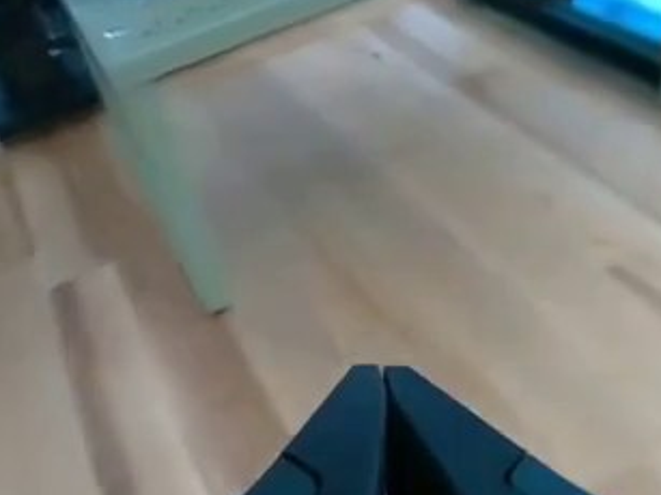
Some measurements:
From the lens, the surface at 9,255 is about 46.0 centimetres away.
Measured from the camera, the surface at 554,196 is 40.1 centimetres away.
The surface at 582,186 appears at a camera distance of 40.3 centimetres.
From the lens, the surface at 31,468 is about 32.6 centimetres away.
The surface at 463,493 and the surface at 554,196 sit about 36.0 centimetres from each other.
